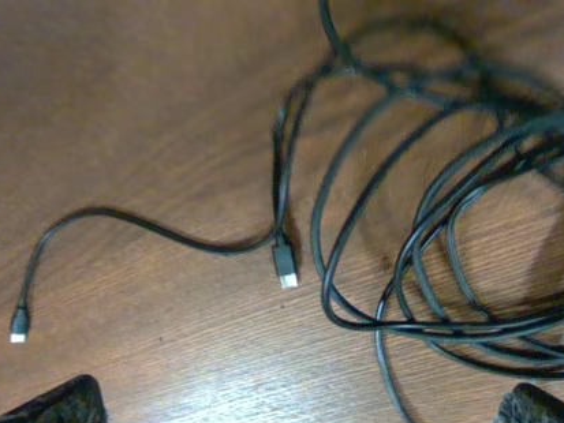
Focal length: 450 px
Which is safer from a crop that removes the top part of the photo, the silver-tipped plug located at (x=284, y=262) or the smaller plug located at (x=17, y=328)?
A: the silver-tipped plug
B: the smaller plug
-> B
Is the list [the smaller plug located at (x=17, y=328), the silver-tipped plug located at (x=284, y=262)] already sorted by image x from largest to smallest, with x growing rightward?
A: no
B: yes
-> A
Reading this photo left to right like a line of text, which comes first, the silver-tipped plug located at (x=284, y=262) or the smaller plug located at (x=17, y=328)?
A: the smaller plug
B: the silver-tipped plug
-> A
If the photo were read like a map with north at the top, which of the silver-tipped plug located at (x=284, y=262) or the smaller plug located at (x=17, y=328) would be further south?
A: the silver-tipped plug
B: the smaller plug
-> B
